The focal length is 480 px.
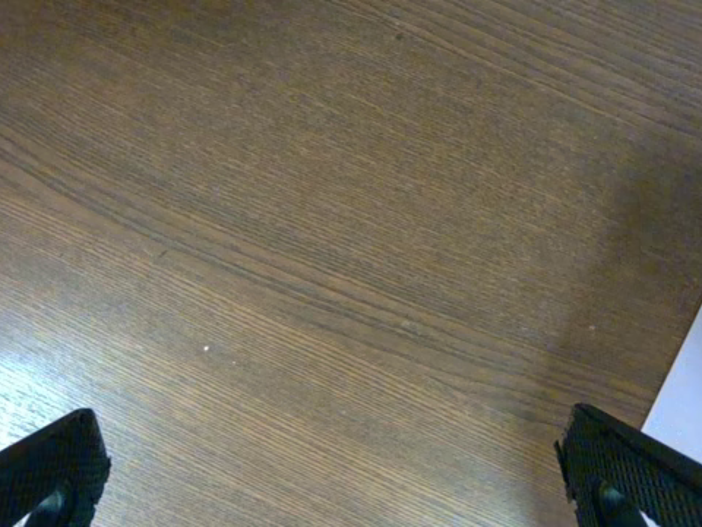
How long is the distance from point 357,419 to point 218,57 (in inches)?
8.76

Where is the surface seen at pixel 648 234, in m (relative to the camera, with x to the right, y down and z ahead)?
(0.162, -0.015, 0.261)

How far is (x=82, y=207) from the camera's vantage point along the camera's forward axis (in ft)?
0.900

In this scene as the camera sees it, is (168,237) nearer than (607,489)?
No

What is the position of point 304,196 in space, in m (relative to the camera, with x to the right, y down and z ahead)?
(-0.026, -0.038, 0.269)

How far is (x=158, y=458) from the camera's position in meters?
0.269

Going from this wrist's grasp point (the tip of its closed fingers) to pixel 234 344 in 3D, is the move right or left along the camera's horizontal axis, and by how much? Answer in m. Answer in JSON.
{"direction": "left", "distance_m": 0.063}

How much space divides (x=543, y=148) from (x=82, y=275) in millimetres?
273

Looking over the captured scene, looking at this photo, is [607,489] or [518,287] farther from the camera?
[518,287]

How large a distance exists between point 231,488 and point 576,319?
214mm

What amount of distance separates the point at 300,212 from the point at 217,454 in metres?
0.145

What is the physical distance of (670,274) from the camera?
0.852 feet

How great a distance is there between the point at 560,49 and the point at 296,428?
0.849 feet

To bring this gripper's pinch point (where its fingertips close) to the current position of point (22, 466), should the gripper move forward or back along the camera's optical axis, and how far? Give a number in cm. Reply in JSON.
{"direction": "back", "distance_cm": 2.5}

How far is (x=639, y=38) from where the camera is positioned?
266mm

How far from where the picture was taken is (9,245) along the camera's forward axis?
0.275 m

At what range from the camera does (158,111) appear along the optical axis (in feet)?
0.902

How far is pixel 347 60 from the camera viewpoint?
27.2 centimetres

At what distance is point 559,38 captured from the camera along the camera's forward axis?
0.267m

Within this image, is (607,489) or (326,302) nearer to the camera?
(607,489)

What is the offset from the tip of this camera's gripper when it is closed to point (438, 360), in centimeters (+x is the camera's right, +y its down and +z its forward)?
(5.1, 2.0, 16.8)

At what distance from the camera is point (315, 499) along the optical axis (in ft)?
0.867

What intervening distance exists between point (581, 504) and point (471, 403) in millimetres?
176

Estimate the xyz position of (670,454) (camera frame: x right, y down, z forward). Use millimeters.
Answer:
(48, 29, 72)

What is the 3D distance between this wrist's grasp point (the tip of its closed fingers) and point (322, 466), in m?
0.187
